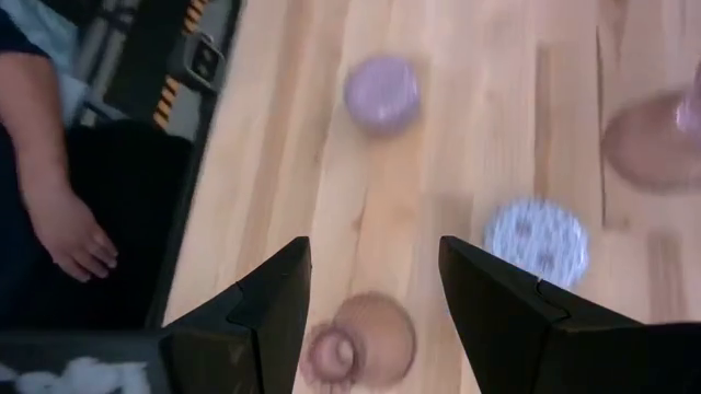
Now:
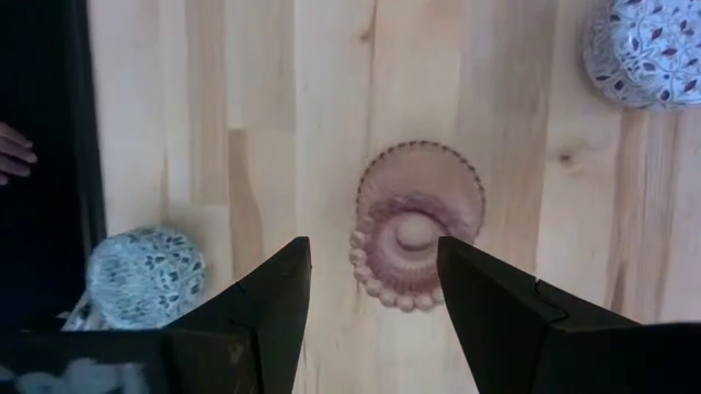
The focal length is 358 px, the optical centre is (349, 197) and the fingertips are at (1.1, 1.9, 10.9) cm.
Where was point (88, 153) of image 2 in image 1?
[168, 269]
